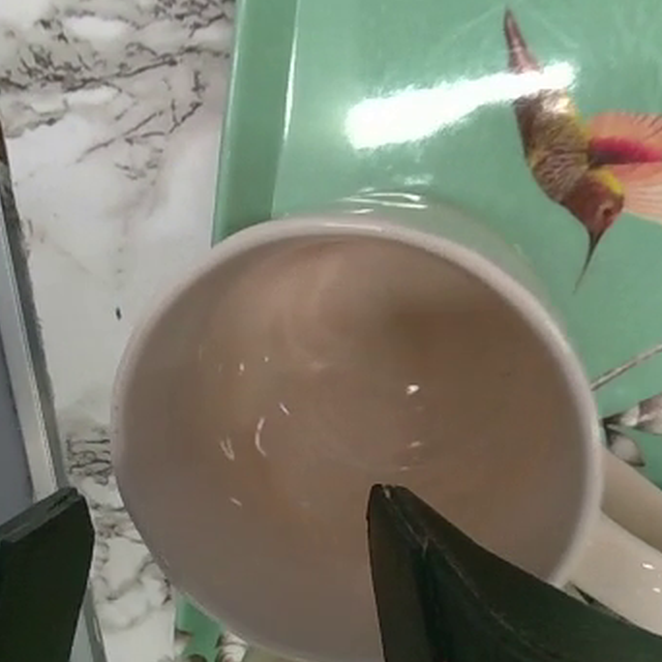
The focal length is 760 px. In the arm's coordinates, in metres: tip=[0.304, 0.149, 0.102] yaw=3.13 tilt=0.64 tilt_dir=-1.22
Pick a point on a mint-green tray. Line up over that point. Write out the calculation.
Mint-green tray: at (376, 80)
Spot straight below the gripper: (283, 430)
Gap right in the picture ≈ 0.017 m
Gap up in the picture ≈ 0.086 m
Picture right, in the arm's axes = (cos(yaw), sin(yaw)) = (cos(3.13), sin(3.13)) = (-1.000, 0.012)
Picture up, in the arm's axes = (-sin(yaw), cos(yaw)) = (-0.012, -1.000)
Move = gap right · picture right + gap up · picture up = 0.017 · (-1.000, 0.012) + 0.086 · (-0.012, -1.000) = (-0.018, -0.086) m
Target = tip + move = (0.304, 0.149) + (-0.018, -0.086) = (0.286, 0.063) m
Distance to move = √((-0.018)² + (-0.086)²) = 0.088 m
Lined up to begin with (within 0.02 m)? 0.088 ≥ 0.02, so no
